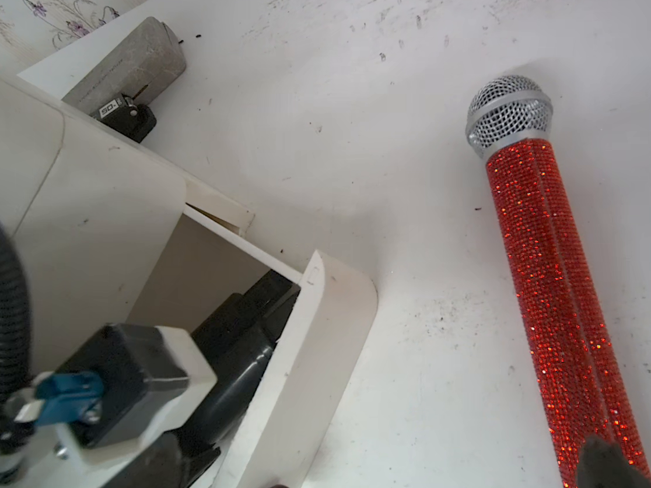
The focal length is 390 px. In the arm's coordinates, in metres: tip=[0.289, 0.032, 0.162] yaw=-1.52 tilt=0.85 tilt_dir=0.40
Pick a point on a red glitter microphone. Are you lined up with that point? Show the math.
Red glitter microphone: pixel (585, 400)
Going straight down, the gripper lands at: (470, 413)
Offset right in the picture ≈ 0.059 m
Offset up in the picture ≈ 0.010 m
Picture right, in the arm's axes = (cos(yaw), sin(yaw)) = (cos(-1.52), sin(-1.52)) = (0.051, -0.999)
Picture up, in the arm's axes = (-sin(yaw), cos(yaw)) = (0.999, 0.051)
Move = offset right × picture right + offset up × picture up = 0.059 × (0.051, -0.999) + 0.010 × (0.999, 0.051) = (0.013, -0.058) m
Target = tip + move = (0.289, 0.032) + (0.013, -0.058) = (0.302, -0.026) m
Length of the move = √(0.013² + (-0.058)²) = 0.059 m
Lined up (within 0.02 m)? 0.059 ≥ 0.02, so no
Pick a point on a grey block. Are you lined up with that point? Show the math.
Grey block: pixel (142, 67)
Going straight down, the gripper lands at: (470, 413)
Offset right in the picture ≈ -0.309 m
Offset up in the picture ≈ 0.301 m
Picture right, in the arm's axes = (cos(yaw), sin(yaw)) = (cos(-1.52), sin(-1.52)) = (0.051, -0.999)
Picture up, in the arm's axes = (-sin(yaw), cos(yaw)) = (0.999, 0.051)
Move = offset right × picture right + offset up × picture up = -0.309 × (0.051, -0.999) + 0.301 × (0.999, 0.051) = (0.285, 0.324) m
Target = tip + move = (0.289, 0.032) + (0.285, 0.324) = (0.574, 0.356) m
Length of the move = √(0.285² + 0.324²) = 0.432 m
Lined up (within 0.02 m)? 0.432 ≥ 0.02, so no
